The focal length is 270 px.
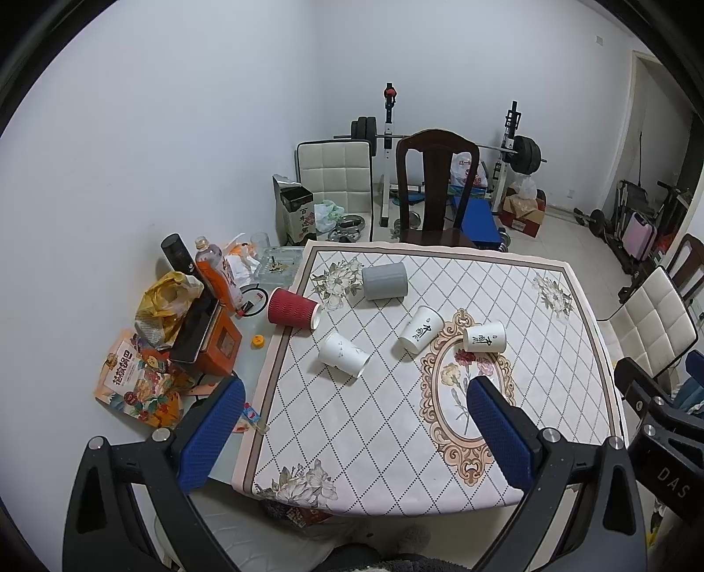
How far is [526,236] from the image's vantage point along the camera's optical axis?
198.4 cm

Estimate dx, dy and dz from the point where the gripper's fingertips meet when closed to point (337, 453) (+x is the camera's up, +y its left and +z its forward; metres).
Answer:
(-0.256, 0.031, 0.316)

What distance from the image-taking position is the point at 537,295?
0.658 meters

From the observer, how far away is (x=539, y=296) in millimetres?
653

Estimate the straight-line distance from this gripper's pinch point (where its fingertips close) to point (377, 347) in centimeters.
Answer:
47.2

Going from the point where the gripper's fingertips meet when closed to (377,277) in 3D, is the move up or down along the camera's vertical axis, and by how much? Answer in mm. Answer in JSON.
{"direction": "up", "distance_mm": 83}

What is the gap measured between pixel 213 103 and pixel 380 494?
1.086 meters

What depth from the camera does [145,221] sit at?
1.515ft

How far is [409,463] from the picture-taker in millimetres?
425

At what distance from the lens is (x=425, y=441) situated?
0.450 meters

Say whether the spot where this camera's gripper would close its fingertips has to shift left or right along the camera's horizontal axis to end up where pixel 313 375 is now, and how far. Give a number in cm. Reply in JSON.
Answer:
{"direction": "left", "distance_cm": 8.6}

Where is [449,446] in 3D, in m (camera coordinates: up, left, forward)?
(-0.282, -0.183, 0.437)

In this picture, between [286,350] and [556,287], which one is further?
[556,287]

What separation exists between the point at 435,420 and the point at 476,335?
7.74 inches

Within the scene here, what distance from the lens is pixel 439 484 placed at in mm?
391

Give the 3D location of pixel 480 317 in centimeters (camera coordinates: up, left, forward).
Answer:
(-4.8, -31.8, 62.3)

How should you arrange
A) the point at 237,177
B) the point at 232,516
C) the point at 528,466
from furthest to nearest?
the point at 237,177
the point at 232,516
the point at 528,466

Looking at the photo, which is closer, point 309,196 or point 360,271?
point 360,271

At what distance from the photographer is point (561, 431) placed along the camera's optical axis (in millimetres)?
409

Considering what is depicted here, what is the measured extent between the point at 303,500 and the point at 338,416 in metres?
0.187

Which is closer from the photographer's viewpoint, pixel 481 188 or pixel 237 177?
pixel 237 177

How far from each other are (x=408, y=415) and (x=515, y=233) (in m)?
2.155

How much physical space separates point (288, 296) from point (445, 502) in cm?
54.5

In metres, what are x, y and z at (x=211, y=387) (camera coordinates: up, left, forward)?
(-0.206, 0.329, 0.542)

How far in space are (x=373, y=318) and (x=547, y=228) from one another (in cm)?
245.0

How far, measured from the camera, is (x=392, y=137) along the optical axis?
176.7 cm

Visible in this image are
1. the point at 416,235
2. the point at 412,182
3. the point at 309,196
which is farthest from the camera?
the point at 412,182
